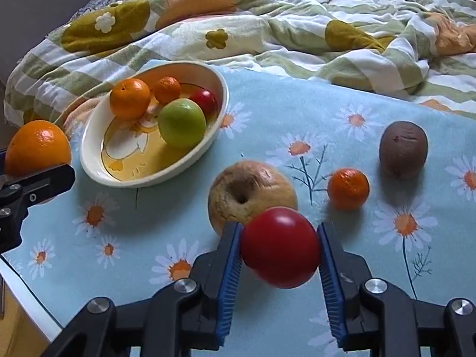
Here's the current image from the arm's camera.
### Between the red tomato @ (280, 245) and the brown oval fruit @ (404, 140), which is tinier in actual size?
red tomato

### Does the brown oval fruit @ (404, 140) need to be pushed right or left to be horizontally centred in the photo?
left

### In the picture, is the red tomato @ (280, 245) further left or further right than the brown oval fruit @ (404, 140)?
left

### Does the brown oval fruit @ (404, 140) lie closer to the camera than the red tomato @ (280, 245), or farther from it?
farther

